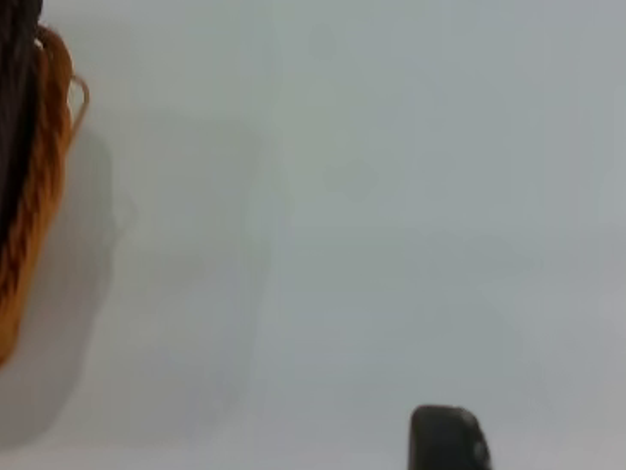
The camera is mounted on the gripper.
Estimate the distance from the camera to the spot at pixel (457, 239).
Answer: 54.8 centimetres.
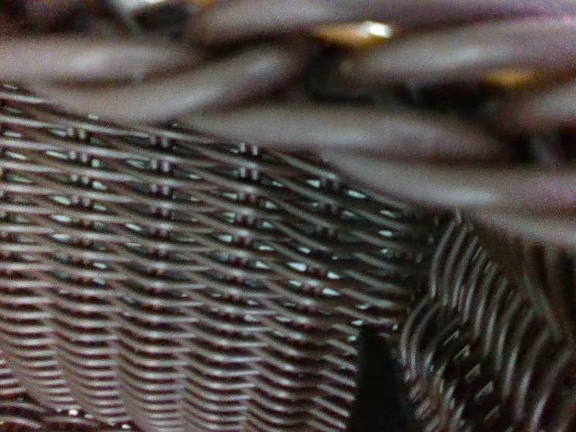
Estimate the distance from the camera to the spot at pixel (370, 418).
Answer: 9.1 centimetres.
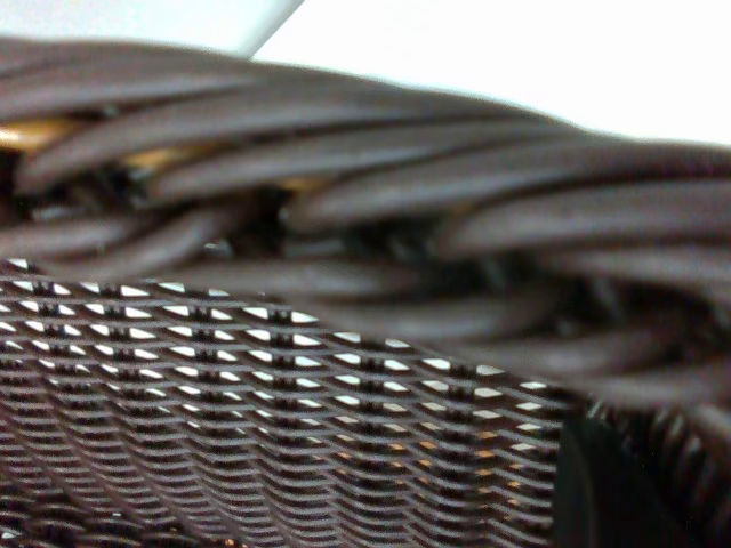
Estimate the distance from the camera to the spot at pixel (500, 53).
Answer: 40.8 centimetres.
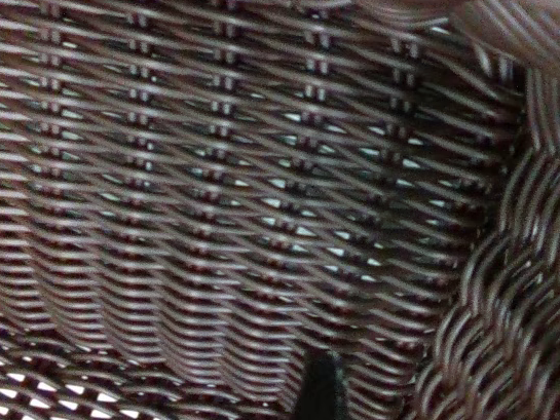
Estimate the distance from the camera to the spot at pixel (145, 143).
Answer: 18.7 centimetres.
